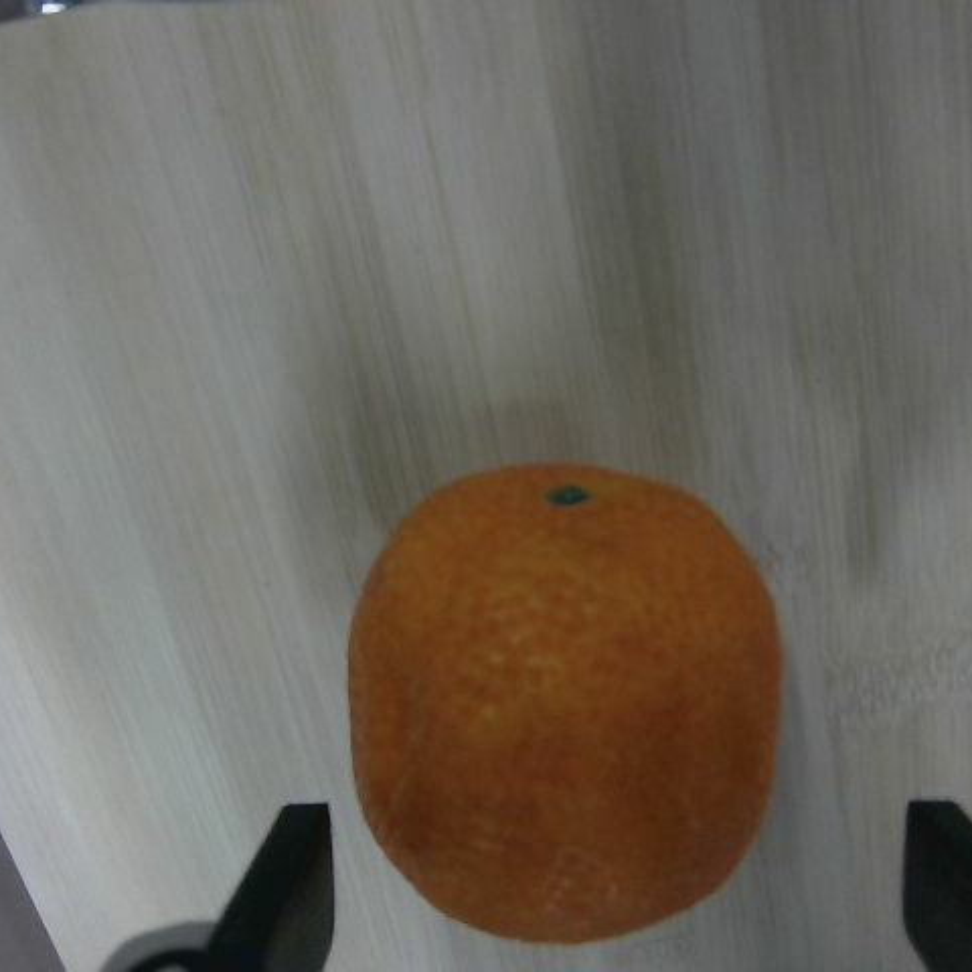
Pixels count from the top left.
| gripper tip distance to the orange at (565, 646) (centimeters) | 4.8 |
